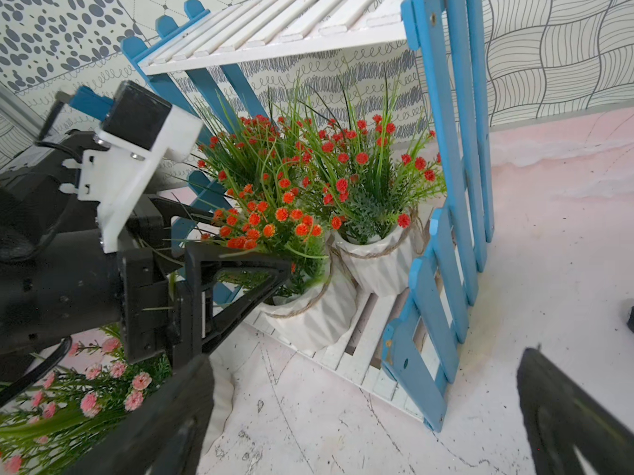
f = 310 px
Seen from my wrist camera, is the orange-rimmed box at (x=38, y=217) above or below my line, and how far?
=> not found
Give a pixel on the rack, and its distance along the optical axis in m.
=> (x=451, y=111), 0.186 meters
